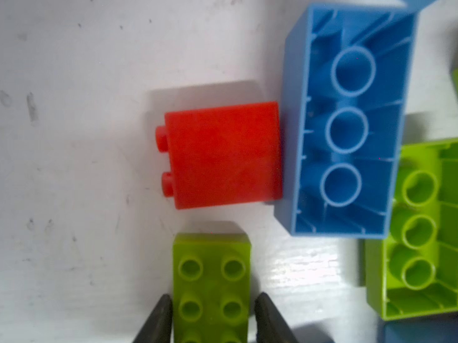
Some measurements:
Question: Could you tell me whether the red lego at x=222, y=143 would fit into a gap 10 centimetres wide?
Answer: yes

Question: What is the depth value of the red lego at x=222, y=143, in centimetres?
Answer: Looks like 7.3 centimetres.

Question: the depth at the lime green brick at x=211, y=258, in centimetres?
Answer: Around 8.3 centimetres.

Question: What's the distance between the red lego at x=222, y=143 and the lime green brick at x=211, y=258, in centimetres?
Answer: Roughly 4.2 centimetres.

